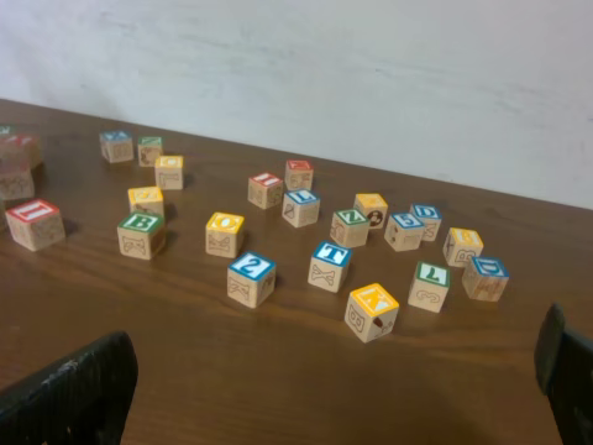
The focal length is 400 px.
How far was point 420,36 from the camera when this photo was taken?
19.77 inches

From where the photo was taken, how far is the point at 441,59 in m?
0.51

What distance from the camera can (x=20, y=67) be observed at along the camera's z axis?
2.125ft

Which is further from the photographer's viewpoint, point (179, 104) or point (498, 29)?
point (179, 104)

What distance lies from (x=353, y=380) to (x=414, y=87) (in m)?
0.41

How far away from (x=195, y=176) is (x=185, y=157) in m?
0.06

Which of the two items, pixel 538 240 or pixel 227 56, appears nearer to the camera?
pixel 538 240

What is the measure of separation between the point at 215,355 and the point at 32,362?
117 millimetres

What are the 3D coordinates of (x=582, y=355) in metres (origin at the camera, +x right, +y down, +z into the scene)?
(0.057, 0.027, 0.075)

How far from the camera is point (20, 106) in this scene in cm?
66.6

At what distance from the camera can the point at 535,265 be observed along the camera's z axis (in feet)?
1.39

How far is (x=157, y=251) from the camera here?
38.5cm

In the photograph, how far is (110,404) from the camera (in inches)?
3.38

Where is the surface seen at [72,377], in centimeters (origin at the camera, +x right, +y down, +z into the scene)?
(-4.1, 2.8, 7.7)

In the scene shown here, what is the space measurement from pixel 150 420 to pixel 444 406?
19.3cm

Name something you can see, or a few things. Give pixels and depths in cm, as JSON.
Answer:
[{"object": "plain white wall", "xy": [435, 87], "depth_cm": 52.8}]

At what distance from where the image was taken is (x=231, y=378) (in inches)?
10.98

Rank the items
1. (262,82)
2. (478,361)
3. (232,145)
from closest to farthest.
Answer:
(478,361)
(262,82)
(232,145)
